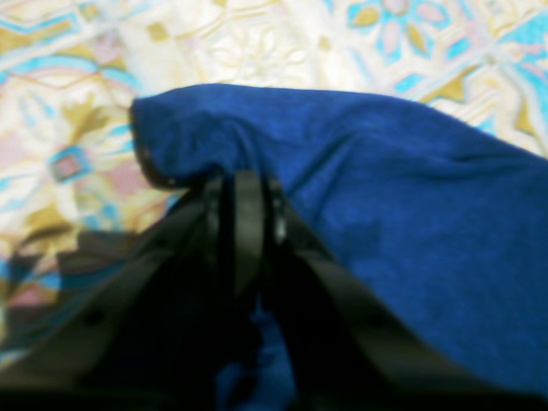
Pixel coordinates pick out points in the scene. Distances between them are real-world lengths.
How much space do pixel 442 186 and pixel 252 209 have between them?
3.73 inches

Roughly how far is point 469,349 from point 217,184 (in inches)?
5.03

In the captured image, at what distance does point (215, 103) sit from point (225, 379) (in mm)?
101

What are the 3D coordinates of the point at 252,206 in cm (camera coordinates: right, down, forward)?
(-0.7, 0.0, 10.0)

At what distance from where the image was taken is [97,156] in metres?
0.120

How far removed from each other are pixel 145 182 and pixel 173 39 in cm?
6.3

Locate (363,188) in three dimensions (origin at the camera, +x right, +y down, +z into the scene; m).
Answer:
(0.036, -0.007, 0.140)

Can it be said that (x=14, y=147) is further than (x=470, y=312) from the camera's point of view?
No

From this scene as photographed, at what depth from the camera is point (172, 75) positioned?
0.135 m

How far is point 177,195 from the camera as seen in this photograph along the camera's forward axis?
123 mm

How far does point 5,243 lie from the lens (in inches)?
4.19

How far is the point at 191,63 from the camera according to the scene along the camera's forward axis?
13.9 centimetres

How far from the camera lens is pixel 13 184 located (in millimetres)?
110

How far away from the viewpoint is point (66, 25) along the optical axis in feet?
0.411

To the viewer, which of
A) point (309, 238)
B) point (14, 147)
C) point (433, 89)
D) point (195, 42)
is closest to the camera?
point (309, 238)

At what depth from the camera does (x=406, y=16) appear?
0.179 m

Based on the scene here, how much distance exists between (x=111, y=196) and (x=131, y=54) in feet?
0.196

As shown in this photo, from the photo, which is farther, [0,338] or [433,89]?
[433,89]

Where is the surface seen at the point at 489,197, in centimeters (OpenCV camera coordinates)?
(9.6, -0.3, 15.8)

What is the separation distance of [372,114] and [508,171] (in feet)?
0.238

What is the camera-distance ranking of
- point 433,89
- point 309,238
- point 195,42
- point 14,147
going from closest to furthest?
point 309,238 < point 14,147 < point 195,42 < point 433,89

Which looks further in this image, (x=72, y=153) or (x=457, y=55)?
(x=457, y=55)

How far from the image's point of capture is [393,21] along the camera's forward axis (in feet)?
0.577
